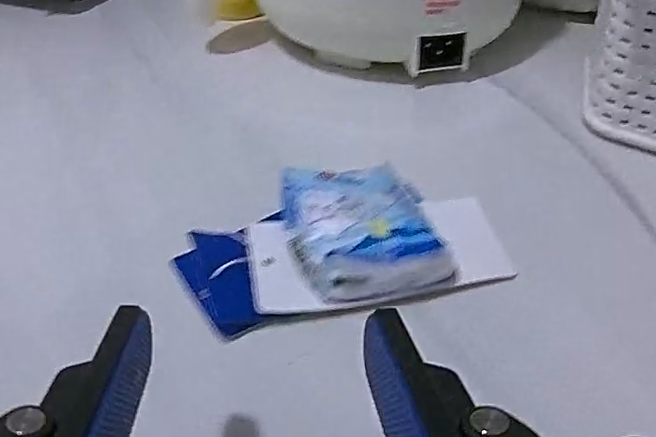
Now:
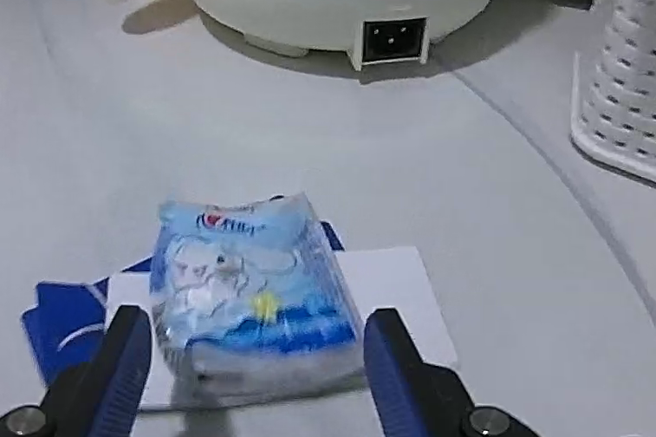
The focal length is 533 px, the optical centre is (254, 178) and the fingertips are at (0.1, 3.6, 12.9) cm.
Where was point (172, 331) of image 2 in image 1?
[310, 252]
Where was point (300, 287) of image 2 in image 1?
[401, 216]
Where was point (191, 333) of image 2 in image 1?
[326, 250]
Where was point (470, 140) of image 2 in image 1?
[506, 128]
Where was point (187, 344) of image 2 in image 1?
[324, 258]
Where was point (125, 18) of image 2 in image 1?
[208, 42]
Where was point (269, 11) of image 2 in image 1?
[339, 31]
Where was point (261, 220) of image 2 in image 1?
[363, 177]
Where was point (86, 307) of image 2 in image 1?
[230, 247]
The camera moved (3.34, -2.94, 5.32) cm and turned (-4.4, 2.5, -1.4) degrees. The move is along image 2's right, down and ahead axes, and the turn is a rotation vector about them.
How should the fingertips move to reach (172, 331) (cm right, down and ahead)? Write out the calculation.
In image 1: (310, 252)
Lens distortion: small
Without the rotation = (310, 252) rotated by (4.4, -2.5, 1.4) degrees = (285, 211)
Shift in y = 211 - 331 = -120 px
Pixels from centre = 211 - 178 = 33 px
Depth = (focal length * move down - pixels from centre * move ahead) / shift = (533 * (-2.94) - 33 * 5.32) / (-120) = (-1567.02 - 175.56) / (-120) = -1742.58 / (-120) = 14.5 cm
Right of the camera: about -2.3 cm
Down from the camera: about 4.4 cm
From the fingertips = (right, down, depth) - fingertips = (-2.3, 4.4, 14.5) - (0.1, 3.6, 12.9) = (-2.4, 0.8, 1.6) cm
Is that point where the fingertips would close? maybe
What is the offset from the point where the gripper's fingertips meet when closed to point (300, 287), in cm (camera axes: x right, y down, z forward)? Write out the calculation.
In image 1: (401, 216)
Lens distortion: small
Without the rotation = (401, 216) rotated by (4.4, -2.5, 1.4) degrees = (375, 178)
Shift in y = 178 - 287 = -109 px
Pixels from centre = 178 - 178 = 0 px
Depth = (focal length * move down - pixels from centre * move ahead) / shift = (533 * (-2.94) - 0 * 5.32) / (-109) = (-1567.02 - 0) / (-109) = -1567.02 / (-109) = 14.4 cm
Right of the camera = (x - centre x) * depth / focal length = (300 - 254) * 14.4 / 533 = 1.2 cm
Down from the camera = (y - centre y) * depth / focal length = (287 - 178) * 14.4 / 533 = 2.9 cm
From the fingertips = (right, down, depth) - fingertips = (1.2, 2.9, 14.4) - (0.1, 3.6, 12.9) = (1.1, -0.7, 1.5) cm
Is that point where the fingertips would close? no
